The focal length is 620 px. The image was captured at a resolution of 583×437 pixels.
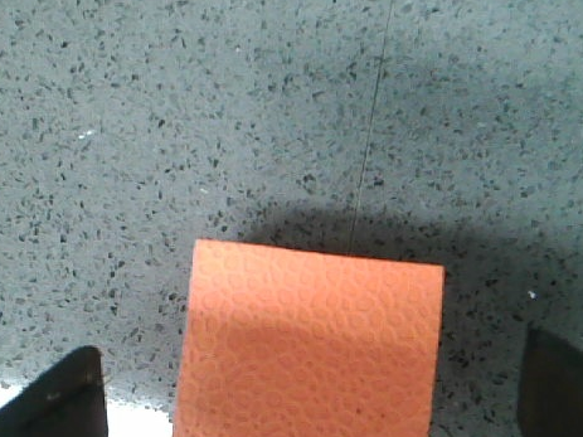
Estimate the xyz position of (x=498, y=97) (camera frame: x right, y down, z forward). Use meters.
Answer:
(0.073, -0.043, 0.218)

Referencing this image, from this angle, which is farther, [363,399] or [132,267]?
[132,267]

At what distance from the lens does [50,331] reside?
205 millimetres

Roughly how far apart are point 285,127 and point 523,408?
0.128m

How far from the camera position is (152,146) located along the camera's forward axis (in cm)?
21.3

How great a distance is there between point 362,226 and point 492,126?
0.192 ft

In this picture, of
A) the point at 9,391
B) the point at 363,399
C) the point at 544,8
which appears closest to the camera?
the point at 363,399

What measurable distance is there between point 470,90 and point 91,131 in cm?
13.2

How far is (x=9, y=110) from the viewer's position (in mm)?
213

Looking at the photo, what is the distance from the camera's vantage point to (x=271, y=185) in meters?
0.212

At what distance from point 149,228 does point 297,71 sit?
7.5 cm

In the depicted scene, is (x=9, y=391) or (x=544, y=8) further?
(x=544, y=8)

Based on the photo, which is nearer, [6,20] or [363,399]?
[363,399]

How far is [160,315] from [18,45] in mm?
104

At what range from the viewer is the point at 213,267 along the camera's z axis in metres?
0.148

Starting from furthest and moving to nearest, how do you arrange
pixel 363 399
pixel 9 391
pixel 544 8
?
1. pixel 544 8
2. pixel 9 391
3. pixel 363 399

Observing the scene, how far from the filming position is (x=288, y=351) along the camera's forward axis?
5.75 inches

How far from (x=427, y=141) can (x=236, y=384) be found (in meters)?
0.114

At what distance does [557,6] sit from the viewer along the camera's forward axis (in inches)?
8.78

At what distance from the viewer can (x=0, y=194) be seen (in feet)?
0.686

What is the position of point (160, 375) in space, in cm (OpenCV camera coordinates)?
(-4.3, 5.1, 20.4)

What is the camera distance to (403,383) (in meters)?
0.146

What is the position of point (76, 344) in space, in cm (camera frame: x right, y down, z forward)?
(-7.0, 4.1, 20.5)
